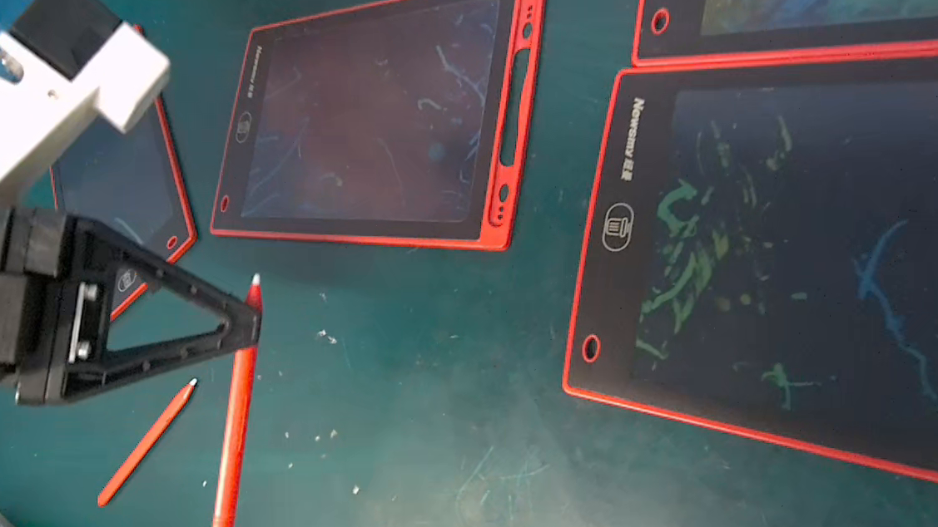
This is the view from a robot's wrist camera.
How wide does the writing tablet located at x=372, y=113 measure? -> roughly 14.7 cm
